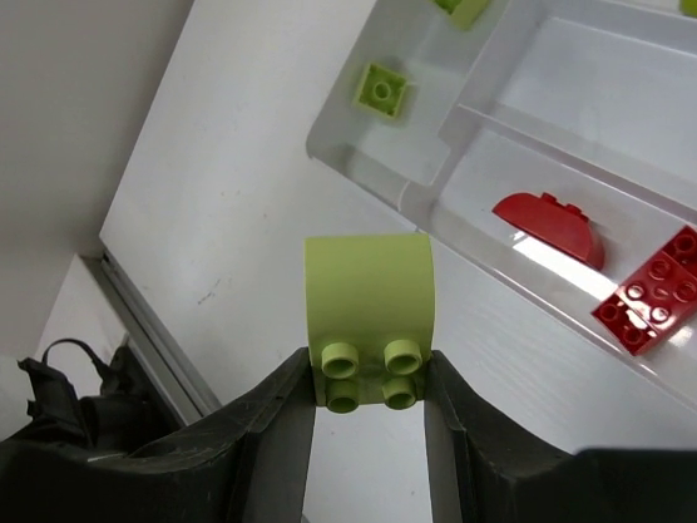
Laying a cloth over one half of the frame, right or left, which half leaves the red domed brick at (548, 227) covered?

right

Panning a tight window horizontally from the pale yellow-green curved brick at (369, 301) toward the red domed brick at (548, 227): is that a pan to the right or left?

right

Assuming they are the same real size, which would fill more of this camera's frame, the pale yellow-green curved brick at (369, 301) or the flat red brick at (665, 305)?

the pale yellow-green curved brick

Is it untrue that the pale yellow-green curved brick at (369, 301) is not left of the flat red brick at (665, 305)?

yes

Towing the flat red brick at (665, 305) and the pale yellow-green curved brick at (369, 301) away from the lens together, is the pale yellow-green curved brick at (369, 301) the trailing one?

yes

